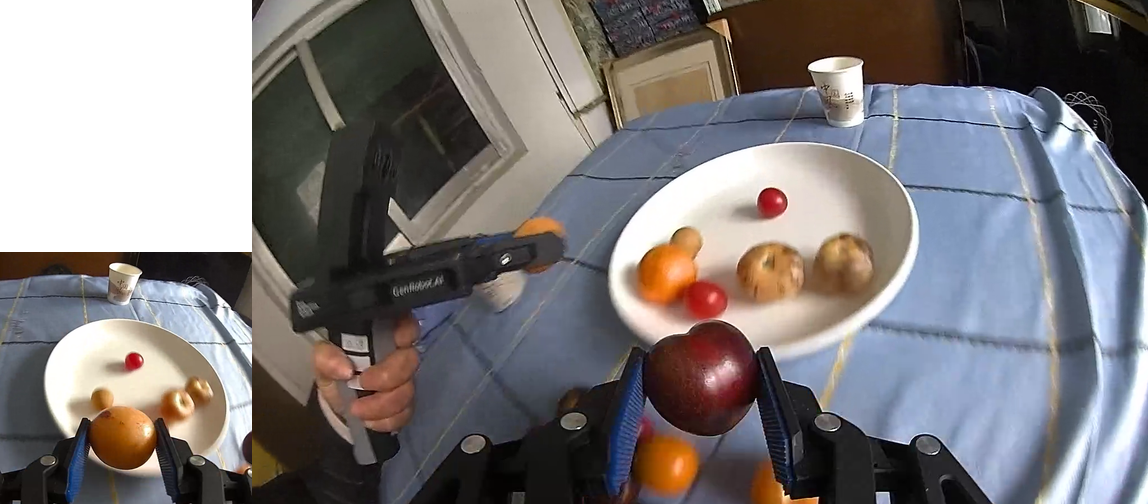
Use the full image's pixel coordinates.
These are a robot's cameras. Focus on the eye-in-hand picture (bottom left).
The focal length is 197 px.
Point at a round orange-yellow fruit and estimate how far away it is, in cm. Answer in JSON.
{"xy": [123, 441], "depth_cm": 9.8}
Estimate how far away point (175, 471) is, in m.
0.075
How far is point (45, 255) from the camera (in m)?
0.946
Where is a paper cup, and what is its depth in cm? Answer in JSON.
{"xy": [124, 283], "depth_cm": 39.3}
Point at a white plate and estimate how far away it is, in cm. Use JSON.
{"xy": [93, 344], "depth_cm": 30.5}
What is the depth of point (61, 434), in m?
0.219
